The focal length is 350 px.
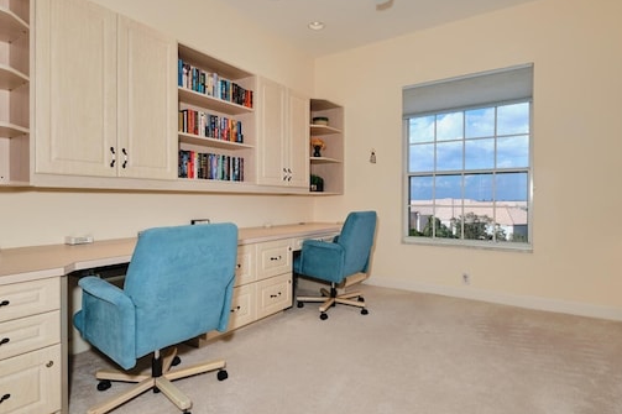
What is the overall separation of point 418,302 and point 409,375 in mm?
1572

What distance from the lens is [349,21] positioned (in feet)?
12.6

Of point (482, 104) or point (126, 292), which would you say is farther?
point (482, 104)

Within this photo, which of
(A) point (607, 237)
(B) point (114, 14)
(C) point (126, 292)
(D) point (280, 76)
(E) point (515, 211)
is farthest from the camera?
(D) point (280, 76)

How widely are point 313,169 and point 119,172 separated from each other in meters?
2.67

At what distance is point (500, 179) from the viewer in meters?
3.59

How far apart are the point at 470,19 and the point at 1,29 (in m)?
3.93

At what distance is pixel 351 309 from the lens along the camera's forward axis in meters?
3.37

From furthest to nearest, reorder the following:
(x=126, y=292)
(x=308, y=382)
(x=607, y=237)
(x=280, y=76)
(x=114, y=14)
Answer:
1. (x=280, y=76)
2. (x=607, y=237)
3. (x=114, y=14)
4. (x=308, y=382)
5. (x=126, y=292)

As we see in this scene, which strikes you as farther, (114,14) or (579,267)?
(579,267)

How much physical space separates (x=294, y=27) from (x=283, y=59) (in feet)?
1.43

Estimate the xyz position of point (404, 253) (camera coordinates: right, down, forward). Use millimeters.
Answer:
(1148, 571, 4090)

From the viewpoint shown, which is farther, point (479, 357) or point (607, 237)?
point (607, 237)

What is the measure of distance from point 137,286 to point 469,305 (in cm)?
305

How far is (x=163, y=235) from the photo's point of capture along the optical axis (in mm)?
1585

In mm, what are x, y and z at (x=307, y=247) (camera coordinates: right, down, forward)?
(-24, 392, 3298)

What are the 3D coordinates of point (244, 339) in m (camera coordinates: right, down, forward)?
(-0.51, 1.03, 2.71)

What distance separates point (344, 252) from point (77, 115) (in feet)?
7.09

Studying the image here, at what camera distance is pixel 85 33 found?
2.25 meters

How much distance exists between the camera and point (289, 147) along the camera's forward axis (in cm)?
380

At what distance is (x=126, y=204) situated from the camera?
2808 millimetres

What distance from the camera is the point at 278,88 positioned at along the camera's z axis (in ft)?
12.0

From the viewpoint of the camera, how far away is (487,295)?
3.51 metres
